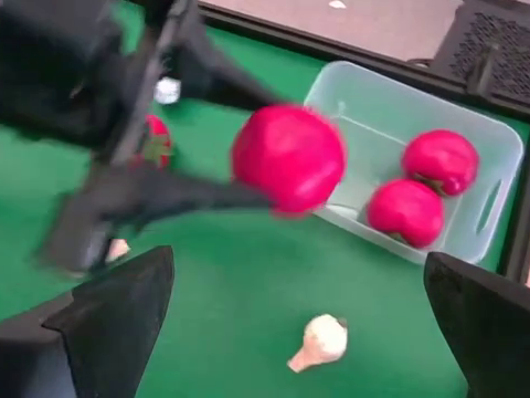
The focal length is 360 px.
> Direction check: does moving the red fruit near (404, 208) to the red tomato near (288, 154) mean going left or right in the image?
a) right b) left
b
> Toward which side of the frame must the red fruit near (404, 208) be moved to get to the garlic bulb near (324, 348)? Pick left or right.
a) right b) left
b
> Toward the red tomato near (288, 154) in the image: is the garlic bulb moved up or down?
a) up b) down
a
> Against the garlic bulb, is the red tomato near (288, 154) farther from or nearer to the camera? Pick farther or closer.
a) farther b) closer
b
